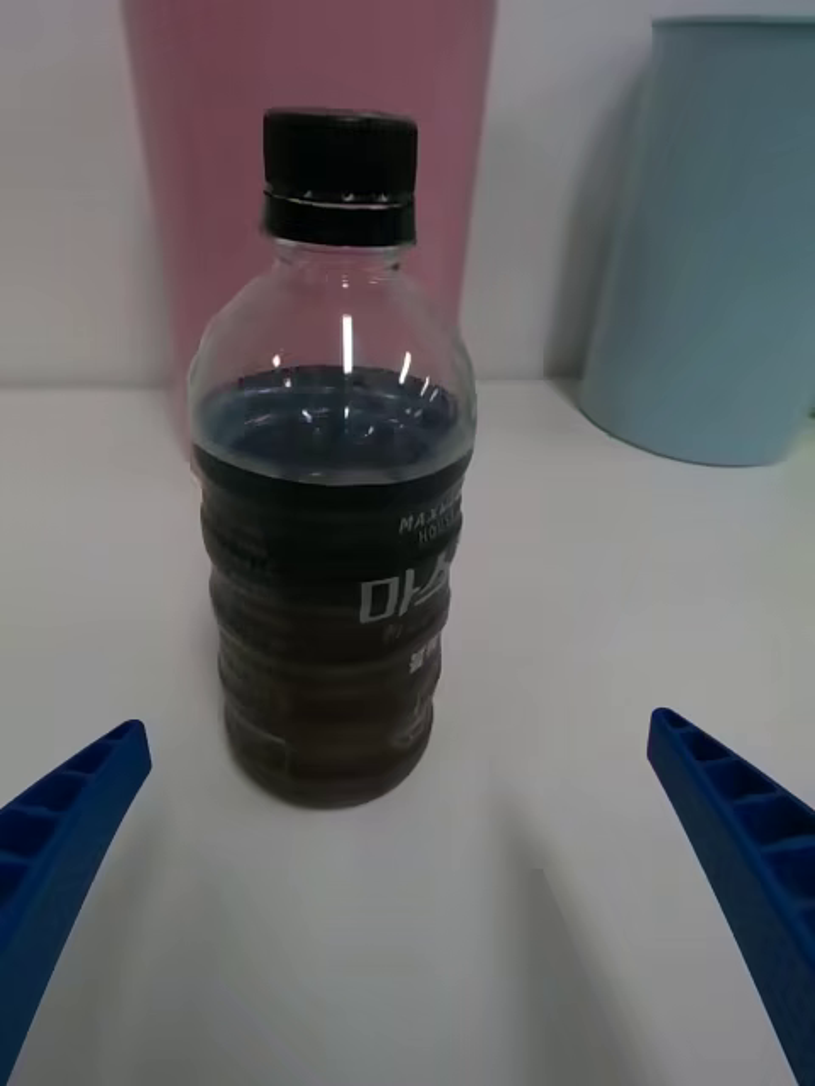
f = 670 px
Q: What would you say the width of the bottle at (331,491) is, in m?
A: 0.06 m
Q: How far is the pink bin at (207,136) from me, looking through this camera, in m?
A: 0.25 m
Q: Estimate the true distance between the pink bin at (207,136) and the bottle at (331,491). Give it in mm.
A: 190 mm
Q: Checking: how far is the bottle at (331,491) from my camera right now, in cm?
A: 14 cm
